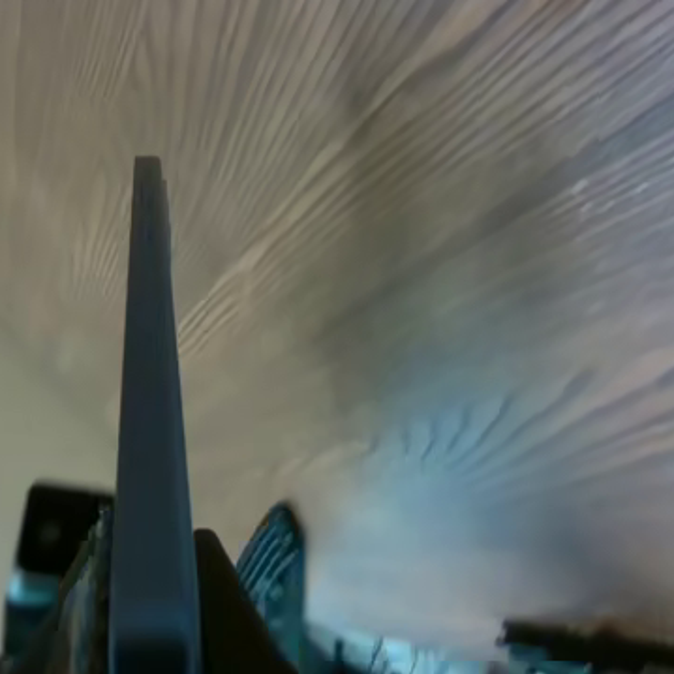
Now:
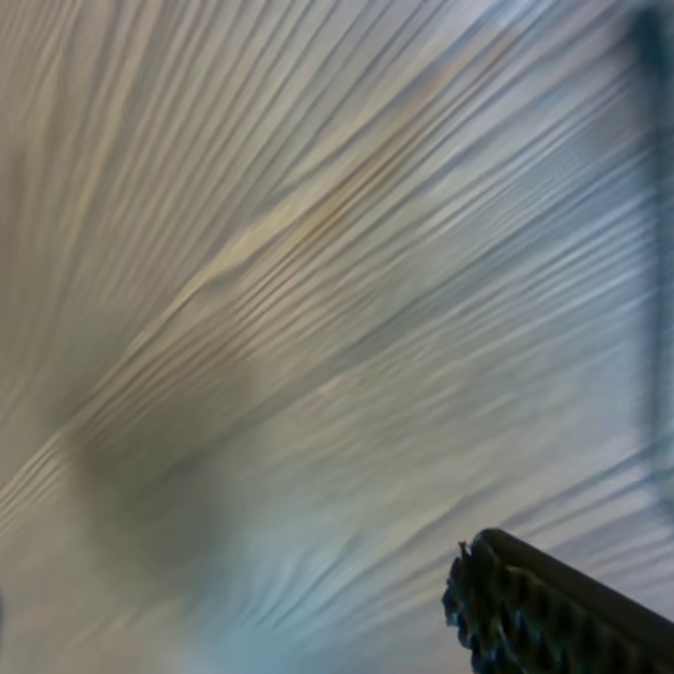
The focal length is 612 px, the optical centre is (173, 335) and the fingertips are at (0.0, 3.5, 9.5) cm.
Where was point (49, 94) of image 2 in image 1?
out of view
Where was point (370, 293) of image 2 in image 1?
[670, 43]
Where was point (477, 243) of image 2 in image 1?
out of view
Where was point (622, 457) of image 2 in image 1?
out of view
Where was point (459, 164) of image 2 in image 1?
out of view
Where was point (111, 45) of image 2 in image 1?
out of view
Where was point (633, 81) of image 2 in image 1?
out of view
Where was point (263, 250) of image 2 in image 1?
[494, 19]
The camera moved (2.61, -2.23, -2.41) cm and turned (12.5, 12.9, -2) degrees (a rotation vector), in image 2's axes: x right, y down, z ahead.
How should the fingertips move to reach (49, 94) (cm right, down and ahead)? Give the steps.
Match in image 1: out of view, so can't triangulate
Depth by eye: about 30.5 cm
Right of the camera = (x - centre x) * depth / focal length = (49 - 173) * 30.5 / 612 = -6.2 cm
Down from the camera = (y - centre y) * depth / focal length = (94 - 335) * 30.5 / 612 = -12.0 cm
From the fingertips = (right, down, depth) - fingertips = (-6.2, -12.0, 30.5) - (0.0, 3.5, 9.5) = (-6.2, -15.5, 21.0) cm
Would closing now pinch that exact spot? no
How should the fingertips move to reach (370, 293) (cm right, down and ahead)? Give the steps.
Match in image 1: (670, 43)
Lens distortion: small
Without the rotation = (670, 43) rotated by (-12.5, -12.9, 2) degrees = (456, 232)
Shift in x = 456 - 370 = 86 px
Pixels from centre = 456 - 173 = 283 px
Depth = (focal length * move right - pixels from centre * move ahead) / shift = (612 * 2.61 - 283 * (-2.41)) / 86 = (1597.32 - (-682.03)) / 86 = 2279.35 / 86 = 26.5 cm
Right of the camera = (x - centre x) * depth / focal length = (370 - 173) * 26.5 / 612 = 8.5 cm
Down from the camera = (y - centre y) * depth / focal length = (293 - 335) * 26.5 / 612 = -1.8 cm
From the fingertips = (right, down, depth) - fingertips = (8.5, -1.8, 26.5) - (0.0, 3.5, 9.5) = (8.5, -5.3, 17.0) cm
Would closing now pinch that exact spot? no
